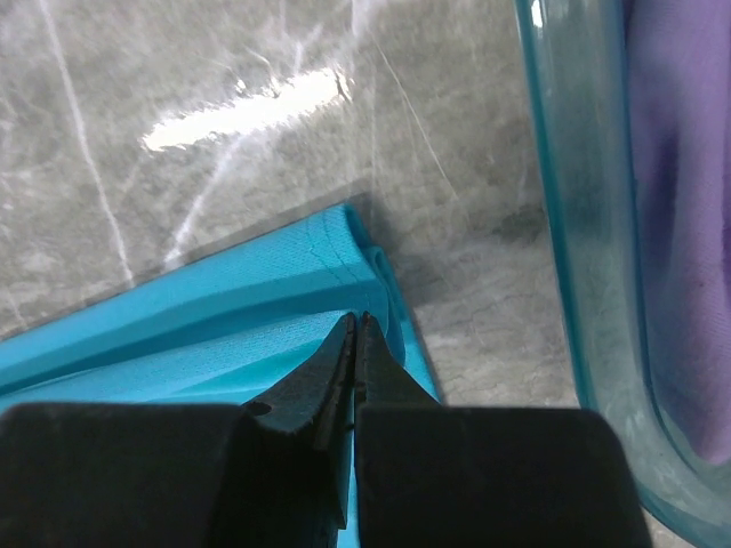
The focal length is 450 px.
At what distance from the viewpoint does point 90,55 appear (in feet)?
0.555

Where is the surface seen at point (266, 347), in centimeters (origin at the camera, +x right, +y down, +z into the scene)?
(-4.6, 3.2, 19.0)

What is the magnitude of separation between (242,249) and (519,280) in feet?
0.373

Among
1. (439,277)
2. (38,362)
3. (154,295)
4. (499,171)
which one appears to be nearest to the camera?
(499,171)

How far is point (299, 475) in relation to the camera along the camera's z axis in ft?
0.174

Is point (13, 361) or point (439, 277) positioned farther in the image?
point (13, 361)

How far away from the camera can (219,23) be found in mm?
155

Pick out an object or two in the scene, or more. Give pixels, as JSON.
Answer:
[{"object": "laundry basket", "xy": [568, 228]}, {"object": "lavender t-shirt", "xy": [682, 206]}]

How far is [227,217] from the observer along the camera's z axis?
189mm

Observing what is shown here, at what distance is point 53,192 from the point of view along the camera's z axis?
0.201 m

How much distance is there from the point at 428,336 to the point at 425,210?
57mm

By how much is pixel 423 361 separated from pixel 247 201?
102mm

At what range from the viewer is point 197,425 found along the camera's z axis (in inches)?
1.30

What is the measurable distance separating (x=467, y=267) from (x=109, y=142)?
156 millimetres

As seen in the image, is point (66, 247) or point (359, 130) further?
point (66, 247)

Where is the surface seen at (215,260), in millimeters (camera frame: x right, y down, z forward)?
(-69, -5, 195)

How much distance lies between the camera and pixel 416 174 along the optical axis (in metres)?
0.165

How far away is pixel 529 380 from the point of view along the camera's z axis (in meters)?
0.195
